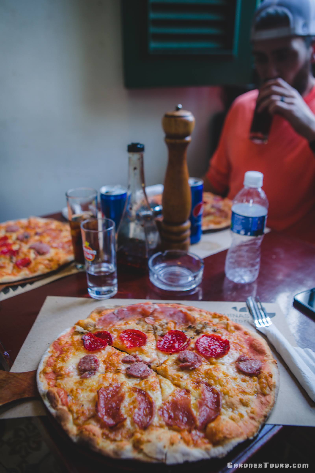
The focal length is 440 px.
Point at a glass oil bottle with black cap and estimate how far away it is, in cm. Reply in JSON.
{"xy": [137, 217], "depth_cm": 79.7}
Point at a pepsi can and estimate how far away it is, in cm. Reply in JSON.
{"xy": [196, 208], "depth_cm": 86.7}
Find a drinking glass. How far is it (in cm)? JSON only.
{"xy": [79, 214], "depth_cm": 84.3}
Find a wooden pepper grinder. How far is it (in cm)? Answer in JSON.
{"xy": [176, 180], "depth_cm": 78.6}
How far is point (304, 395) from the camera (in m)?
0.562
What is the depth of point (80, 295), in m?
0.741
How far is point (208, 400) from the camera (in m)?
0.546
